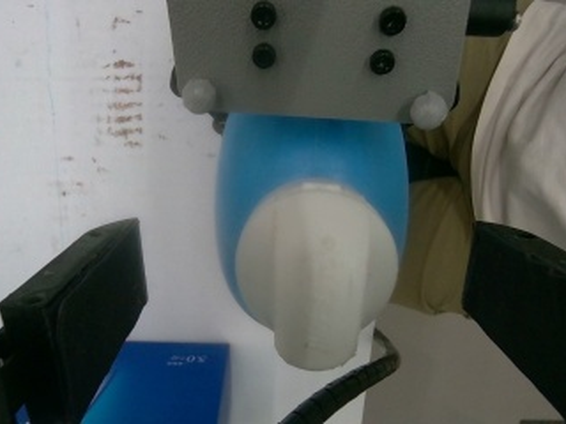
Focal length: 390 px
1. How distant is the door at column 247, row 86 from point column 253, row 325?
door not visible
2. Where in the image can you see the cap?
column 315, row 283
